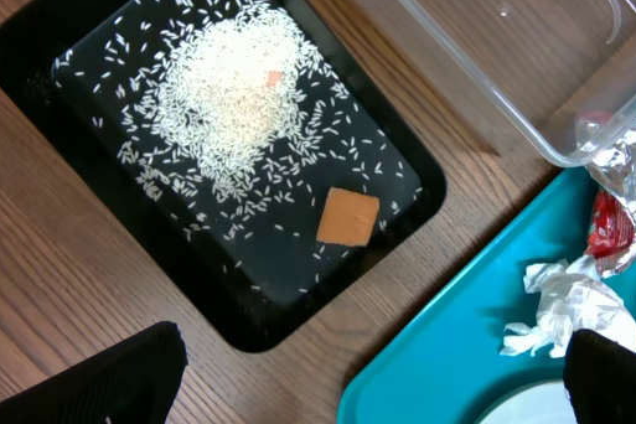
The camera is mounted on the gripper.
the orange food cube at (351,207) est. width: 4 cm
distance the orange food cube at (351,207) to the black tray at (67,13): 23 cm
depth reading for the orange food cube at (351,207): 29 cm
